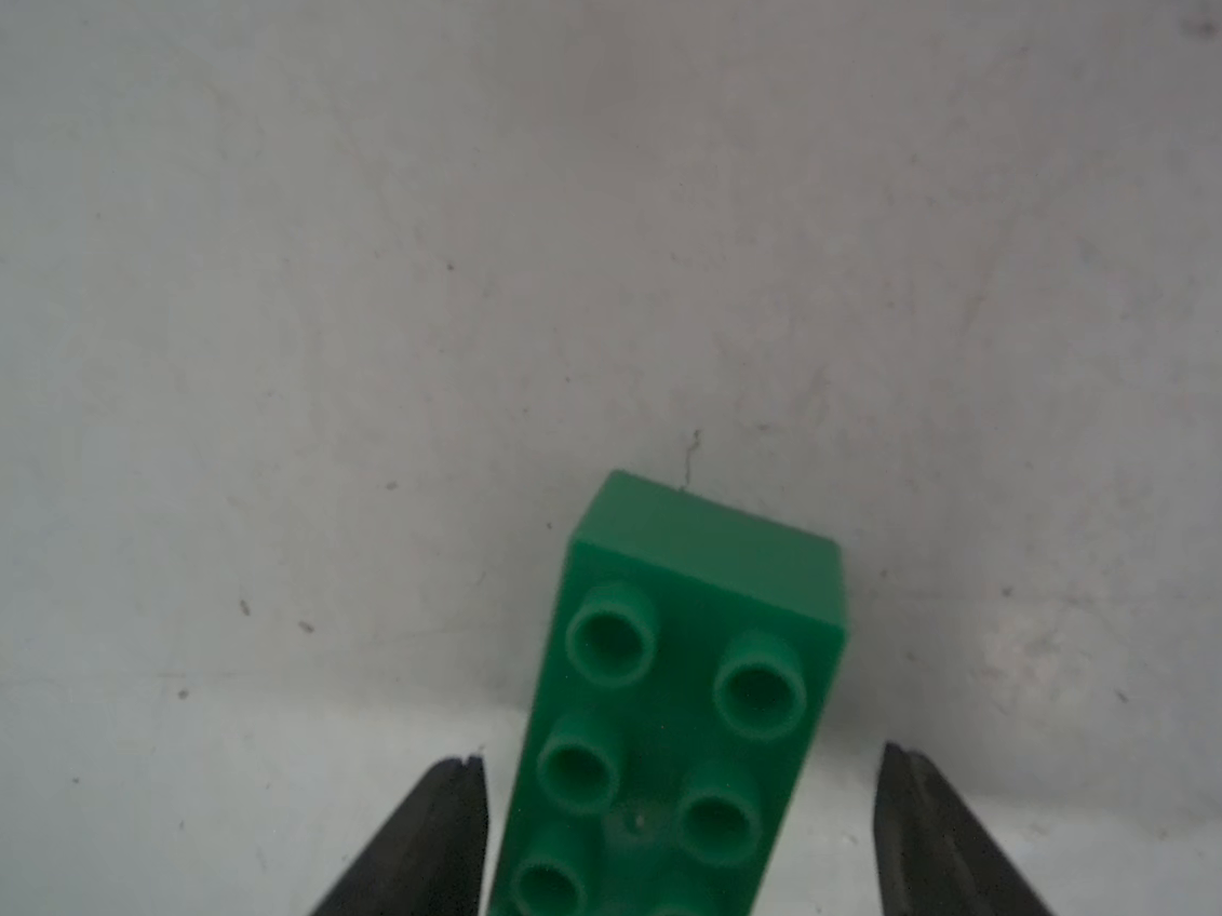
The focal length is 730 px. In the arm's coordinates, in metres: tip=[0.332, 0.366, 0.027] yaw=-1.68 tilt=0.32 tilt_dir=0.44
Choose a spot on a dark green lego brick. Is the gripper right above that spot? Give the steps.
Dark green lego brick: pixel (696, 635)
Going straight down, the gripper lands at: (680, 799)
Gap right in the picture ~ 0.004 m
Gap up in the picture ~ 0.029 m
Picture right, in the arm's axes = (cos(yaw), sin(yaw)) = (cos(-1.68), sin(-1.68)) = (-0.109, -0.994)
Picture up, in the arm's axes = (-sin(yaw), cos(yaw)) = (0.994, -0.109)
Move = gap right * picture right + gap up * picture up = 0.004 * (-0.109, -0.994) + 0.029 * (0.994, -0.109) = (0.028, -0.007) m
Target = tip + move = (0.332, 0.366) + (0.028, -0.007) = (0.360, 0.359) m
Length of the move = sqrt(0.028**2 + (-0.007)**2) = 0.029 m
Lined up (within 0.02 m)? 0.029 >= 0.02, so no
